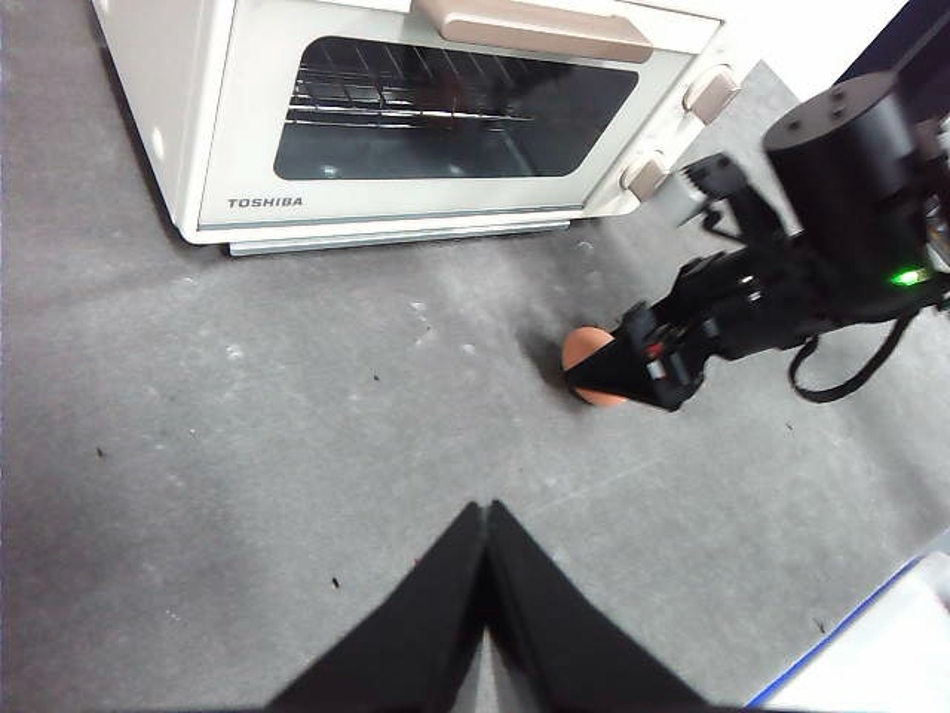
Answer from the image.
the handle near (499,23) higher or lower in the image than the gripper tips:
higher
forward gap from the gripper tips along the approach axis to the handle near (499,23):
22.4 cm
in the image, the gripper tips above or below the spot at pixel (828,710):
above
